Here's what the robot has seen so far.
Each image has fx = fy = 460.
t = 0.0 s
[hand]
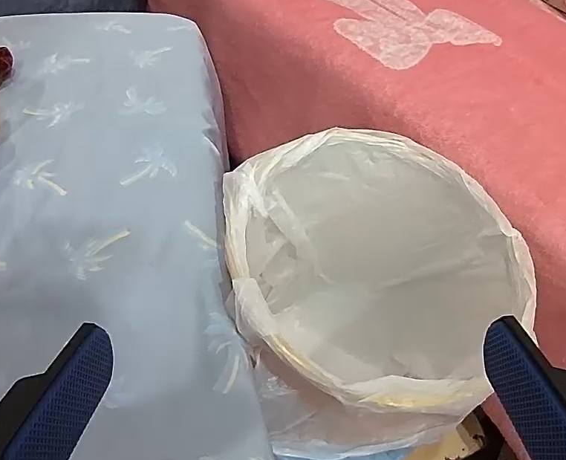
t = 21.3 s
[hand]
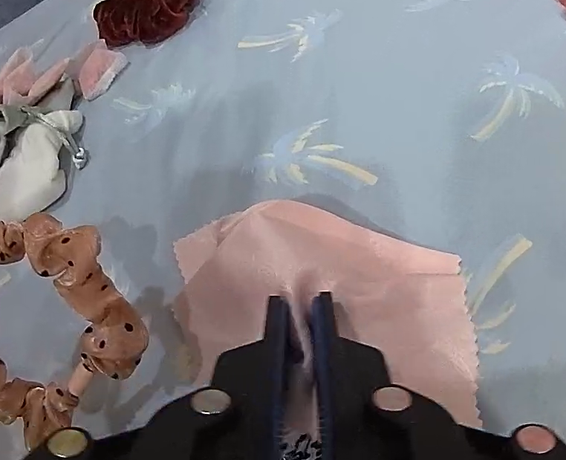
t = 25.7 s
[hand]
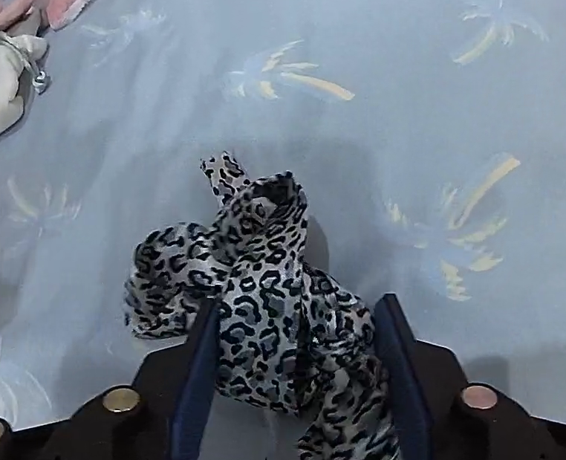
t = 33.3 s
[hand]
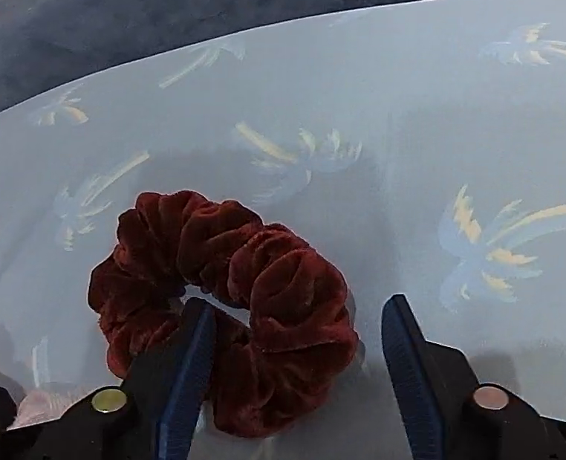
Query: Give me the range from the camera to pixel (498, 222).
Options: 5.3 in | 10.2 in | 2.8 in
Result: 5.3 in
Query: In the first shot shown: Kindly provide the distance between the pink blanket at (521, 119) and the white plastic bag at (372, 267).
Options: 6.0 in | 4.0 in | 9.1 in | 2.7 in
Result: 9.1 in
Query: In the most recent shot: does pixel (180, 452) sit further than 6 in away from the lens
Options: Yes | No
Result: No
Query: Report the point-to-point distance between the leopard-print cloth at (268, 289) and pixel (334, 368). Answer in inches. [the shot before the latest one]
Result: 1.0 in.
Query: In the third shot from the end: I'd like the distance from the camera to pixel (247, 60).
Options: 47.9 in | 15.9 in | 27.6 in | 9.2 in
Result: 9.2 in
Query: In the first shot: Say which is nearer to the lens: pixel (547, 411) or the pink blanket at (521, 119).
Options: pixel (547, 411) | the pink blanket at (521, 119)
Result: pixel (547, 411)
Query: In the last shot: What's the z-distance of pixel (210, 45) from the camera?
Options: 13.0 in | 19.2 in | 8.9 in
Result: 8.9 in
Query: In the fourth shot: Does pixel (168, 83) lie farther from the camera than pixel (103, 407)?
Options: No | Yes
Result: Yes
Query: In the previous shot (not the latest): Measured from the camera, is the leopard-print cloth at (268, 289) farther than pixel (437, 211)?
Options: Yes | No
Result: No
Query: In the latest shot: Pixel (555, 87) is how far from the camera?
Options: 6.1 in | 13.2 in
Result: 6.1 in
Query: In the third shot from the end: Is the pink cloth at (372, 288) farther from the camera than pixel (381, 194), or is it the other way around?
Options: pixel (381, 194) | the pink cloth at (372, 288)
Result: pixel (381, 194)
